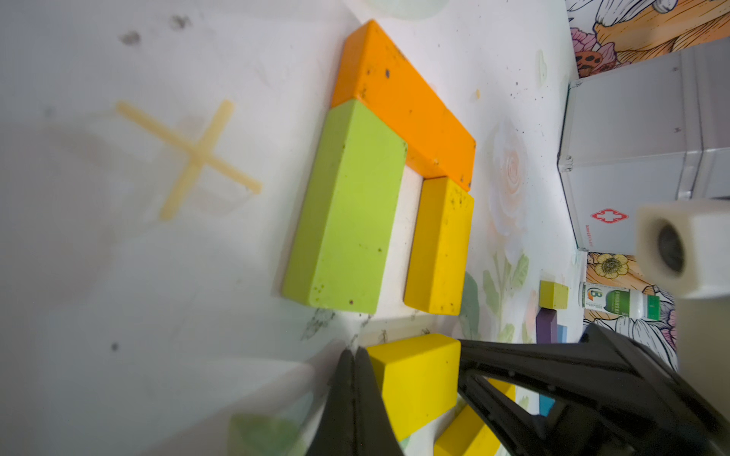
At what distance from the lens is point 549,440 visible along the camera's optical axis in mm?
132

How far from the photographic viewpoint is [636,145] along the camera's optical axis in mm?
301

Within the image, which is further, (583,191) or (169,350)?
(583,191)

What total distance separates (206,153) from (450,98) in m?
0.134

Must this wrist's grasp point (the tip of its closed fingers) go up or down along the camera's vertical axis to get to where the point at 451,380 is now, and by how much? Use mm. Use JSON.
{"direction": "down", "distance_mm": 24}

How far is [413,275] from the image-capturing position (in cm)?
11.8

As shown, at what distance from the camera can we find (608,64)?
0.446 meters

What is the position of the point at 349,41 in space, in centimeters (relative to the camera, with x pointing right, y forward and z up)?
(-0.2, 9.0, 5.9)

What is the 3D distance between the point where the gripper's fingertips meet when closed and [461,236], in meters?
0.075

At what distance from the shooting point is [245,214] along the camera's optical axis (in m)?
0.071

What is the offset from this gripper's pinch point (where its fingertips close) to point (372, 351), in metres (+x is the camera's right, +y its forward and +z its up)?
(0.006, 0.006, 0.002)

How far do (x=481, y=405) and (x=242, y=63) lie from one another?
0.181 meters

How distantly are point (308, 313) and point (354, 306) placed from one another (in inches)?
0.65

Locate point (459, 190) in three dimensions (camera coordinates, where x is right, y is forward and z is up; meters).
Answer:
(0.051, 0.126, 0.014)

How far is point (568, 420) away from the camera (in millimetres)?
127

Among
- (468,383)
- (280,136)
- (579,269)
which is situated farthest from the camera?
(579,269)

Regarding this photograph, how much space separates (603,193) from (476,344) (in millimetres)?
366

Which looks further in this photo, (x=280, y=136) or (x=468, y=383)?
(x=468, y=383)

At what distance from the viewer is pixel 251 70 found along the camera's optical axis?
0.071 meters

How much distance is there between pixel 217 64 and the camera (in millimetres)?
66

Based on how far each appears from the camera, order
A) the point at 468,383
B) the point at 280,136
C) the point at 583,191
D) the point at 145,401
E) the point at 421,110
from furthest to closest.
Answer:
the point at 583,191
the point at 468,383
the point at 421,110
the point at 280,136
the point at 145,401

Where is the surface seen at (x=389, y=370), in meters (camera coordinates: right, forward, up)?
(0.012, 0.095, -0.052)

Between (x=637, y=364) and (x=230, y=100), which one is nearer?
(x=230, y=100)

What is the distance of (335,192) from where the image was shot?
0.075 m

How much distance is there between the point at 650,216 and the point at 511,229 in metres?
0.120

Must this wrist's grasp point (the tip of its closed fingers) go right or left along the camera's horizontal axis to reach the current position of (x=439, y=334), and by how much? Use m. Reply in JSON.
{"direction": "right", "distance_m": 0.044}

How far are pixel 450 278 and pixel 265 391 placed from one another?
8.7 cm
